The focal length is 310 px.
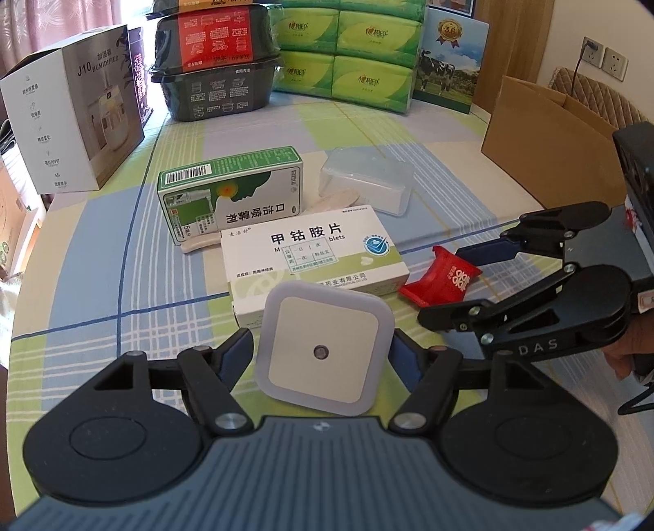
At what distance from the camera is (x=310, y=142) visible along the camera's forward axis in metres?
0.367

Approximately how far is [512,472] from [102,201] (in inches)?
14.84

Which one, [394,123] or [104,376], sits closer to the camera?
[104,376]

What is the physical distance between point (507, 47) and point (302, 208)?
0.853m

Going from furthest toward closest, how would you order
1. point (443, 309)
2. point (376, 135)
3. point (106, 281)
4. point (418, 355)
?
point (376, 135) > point (106, 281) > point (443, 309) > point (418, 355)

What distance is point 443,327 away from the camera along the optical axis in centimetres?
18.1

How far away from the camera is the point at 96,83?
22.7cm

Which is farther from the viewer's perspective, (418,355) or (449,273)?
(449,273)

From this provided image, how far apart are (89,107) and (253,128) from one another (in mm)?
227

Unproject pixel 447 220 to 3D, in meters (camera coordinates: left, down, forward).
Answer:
(-0.124, -0.038, 0.280)

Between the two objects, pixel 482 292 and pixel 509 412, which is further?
pixel 482 292

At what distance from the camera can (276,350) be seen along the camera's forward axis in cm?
13.5

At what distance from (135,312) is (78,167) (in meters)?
0.214

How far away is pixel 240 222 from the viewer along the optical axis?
24.6cm

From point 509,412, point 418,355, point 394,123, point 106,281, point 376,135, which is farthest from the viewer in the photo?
point 394,123

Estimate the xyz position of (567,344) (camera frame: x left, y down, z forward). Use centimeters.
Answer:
(-11.4, 4.0, 10.3)

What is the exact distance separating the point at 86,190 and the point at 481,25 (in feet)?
2.214

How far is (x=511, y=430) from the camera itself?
4.9 centimetres

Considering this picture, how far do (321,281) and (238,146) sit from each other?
246mm

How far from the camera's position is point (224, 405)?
0.214ft

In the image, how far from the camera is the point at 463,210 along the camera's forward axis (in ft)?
0.964

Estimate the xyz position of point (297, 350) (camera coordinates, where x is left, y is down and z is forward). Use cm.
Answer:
(1.1, 4.1, 13.5)

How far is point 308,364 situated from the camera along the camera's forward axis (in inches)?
5.22
